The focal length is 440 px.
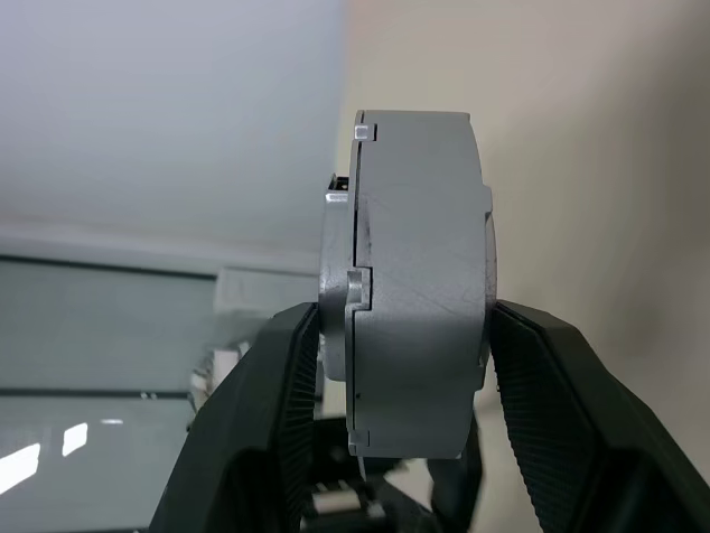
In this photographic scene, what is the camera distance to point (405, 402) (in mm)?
97

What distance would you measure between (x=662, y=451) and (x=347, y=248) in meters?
0.06

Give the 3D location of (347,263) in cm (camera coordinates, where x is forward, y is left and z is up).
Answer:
(9.5, 0.1, 0.1)

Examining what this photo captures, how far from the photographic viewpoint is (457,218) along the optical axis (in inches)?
3.73

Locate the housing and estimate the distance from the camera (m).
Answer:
(418, 289), 0.090 m

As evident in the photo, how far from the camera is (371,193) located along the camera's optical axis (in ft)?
0.32

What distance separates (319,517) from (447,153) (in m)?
0.15

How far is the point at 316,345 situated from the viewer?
94 millimetres

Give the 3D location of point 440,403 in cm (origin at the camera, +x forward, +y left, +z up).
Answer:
(9.6, -1.9, -3.0)

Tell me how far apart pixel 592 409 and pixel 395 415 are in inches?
1.78

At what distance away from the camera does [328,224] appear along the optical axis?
0.339 ft

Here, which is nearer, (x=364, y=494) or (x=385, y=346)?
(x=385, y=346)

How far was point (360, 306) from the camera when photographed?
89 mm

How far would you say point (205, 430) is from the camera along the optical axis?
2.56 inches

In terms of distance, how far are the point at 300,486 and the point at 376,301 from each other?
0.120 feet

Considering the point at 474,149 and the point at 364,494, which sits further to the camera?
the point at 364,494

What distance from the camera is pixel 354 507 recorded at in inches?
6.96

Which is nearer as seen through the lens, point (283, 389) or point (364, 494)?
point (283, 389)
